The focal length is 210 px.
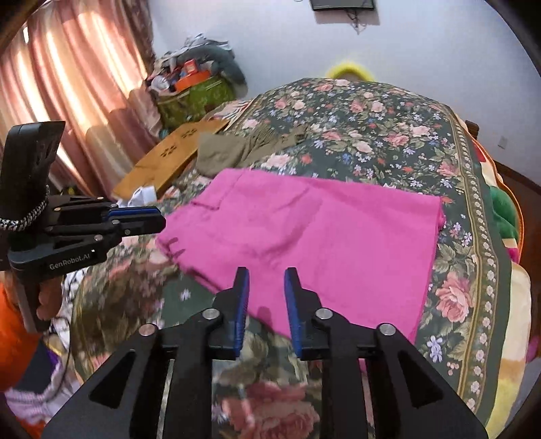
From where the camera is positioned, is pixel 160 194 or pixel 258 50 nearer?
pixel 160 194

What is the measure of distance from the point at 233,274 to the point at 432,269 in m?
0.22

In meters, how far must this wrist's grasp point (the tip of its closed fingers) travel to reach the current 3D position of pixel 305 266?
0.09

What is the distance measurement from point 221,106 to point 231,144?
0.71 metres

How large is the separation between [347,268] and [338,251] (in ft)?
0.09

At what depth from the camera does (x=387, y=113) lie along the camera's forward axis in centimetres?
46.1

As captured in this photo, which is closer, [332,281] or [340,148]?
[332,281]

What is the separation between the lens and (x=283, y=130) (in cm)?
59.8

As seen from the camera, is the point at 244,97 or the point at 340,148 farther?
the point at 244,97

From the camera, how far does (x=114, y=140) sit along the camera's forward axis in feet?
4.12

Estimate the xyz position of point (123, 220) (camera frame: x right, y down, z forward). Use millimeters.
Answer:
(-117, -4, 146)

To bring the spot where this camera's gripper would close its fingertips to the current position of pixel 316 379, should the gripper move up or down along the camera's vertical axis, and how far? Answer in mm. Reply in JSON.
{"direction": "down", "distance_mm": 81}

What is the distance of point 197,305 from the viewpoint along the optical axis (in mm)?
167

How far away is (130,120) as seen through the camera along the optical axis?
52.22 inches

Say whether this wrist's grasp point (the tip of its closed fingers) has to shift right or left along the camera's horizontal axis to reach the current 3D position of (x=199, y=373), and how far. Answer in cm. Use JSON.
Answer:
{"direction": "left", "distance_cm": 2.1}

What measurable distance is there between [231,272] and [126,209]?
117 millimetres

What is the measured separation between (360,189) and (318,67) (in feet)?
4.49

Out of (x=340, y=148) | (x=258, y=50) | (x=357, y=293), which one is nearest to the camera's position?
(x=357, y=293)

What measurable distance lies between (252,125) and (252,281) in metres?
0.57

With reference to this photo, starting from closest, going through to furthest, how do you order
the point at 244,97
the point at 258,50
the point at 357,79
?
1. the point at 357,79
2. the point at 258,50
3. the point at 244,97

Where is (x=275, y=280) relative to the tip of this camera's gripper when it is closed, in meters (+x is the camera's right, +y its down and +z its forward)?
(0.009, 0.016, 0.061)

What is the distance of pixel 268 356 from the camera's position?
13.3cm

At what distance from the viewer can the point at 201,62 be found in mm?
1225

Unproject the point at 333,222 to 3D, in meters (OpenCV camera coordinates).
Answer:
(0.090, -0.002, 0.260)

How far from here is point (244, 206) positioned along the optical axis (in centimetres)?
29.0

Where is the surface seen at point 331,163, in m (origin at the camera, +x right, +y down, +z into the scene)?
(0.117, -0.106, 0.342)

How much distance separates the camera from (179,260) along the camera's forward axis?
0.695ft
